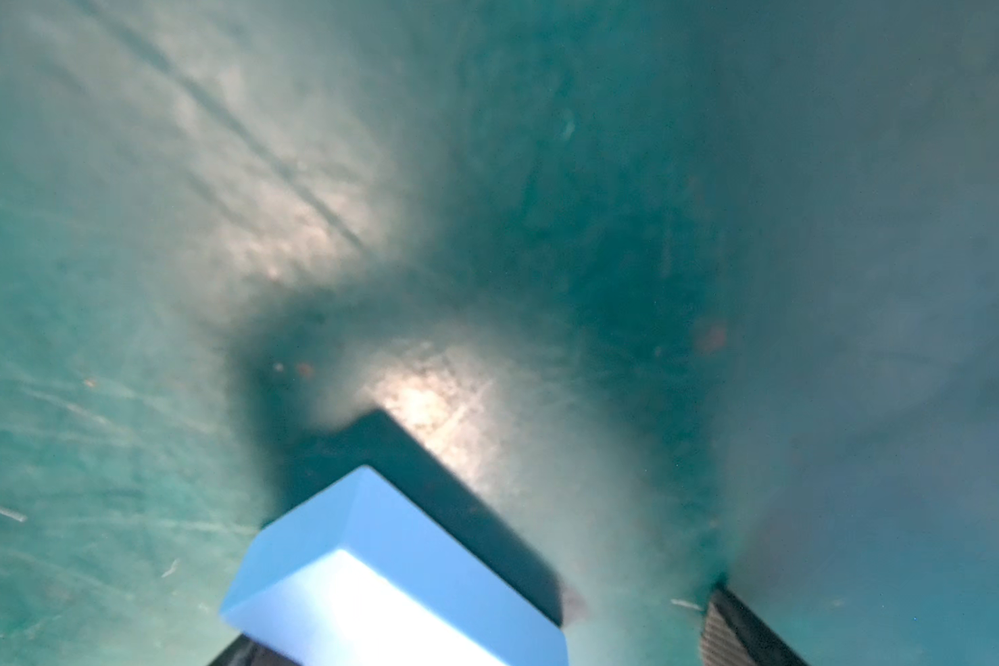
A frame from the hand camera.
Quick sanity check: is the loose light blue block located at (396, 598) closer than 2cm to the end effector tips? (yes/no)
no
